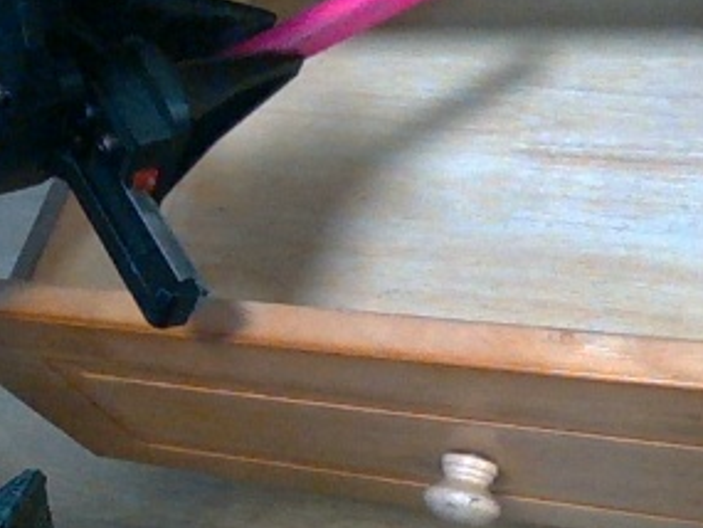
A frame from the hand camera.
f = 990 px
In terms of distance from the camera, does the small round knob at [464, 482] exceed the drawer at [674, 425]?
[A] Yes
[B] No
[A] Yes
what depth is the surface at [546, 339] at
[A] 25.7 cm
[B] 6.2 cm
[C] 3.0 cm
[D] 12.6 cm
[A] 25.7 cm
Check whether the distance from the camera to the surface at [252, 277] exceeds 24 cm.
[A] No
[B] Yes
[B] Yes
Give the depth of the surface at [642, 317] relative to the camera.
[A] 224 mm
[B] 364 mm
[B] 364 mm
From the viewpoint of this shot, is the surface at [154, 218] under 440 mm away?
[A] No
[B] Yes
[B] Yes
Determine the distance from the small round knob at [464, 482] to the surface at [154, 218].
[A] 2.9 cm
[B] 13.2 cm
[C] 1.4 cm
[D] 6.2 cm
[B] 13.2 cm
